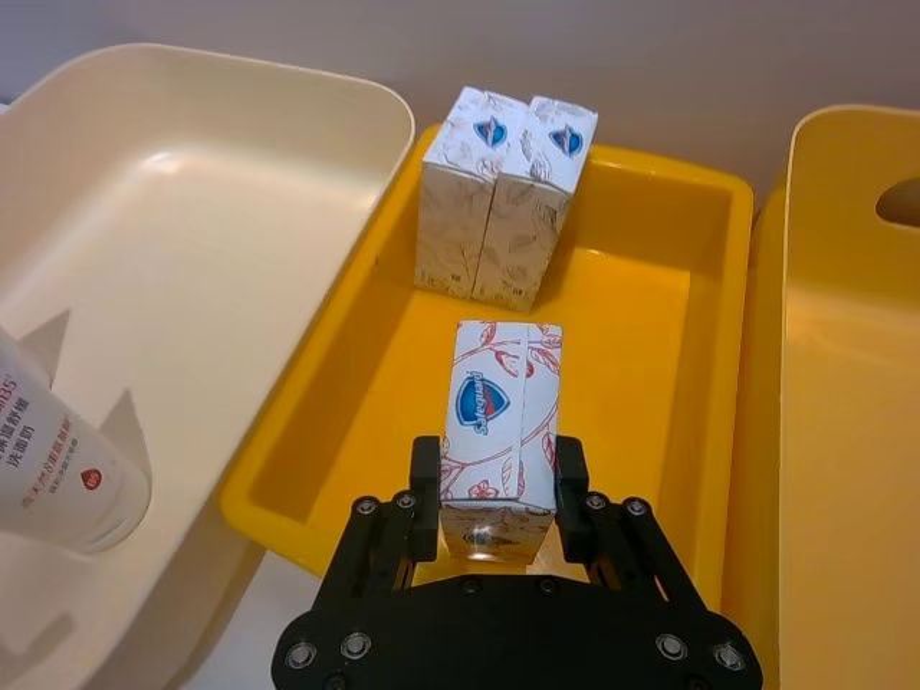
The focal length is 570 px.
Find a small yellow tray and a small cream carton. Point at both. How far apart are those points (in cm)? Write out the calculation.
Small yellow tray: pixel (654, 361), depth ≈ 31.4 cm
Small cream carton: pixel (498, 420), depth ≈ 16.2 cm
Offset in the image plane ≈ 9.7 cm
Depth offset = 31.4 - 16.2 = 15.2 cm
Straight-line distance = sqrt(offset in the image plane^2 + depth offset^2) = sqrt(9.7^2 + 15.2^2) = 18.0 cm
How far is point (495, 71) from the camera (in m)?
0.304
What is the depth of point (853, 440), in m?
0.289
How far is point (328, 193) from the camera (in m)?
0.389
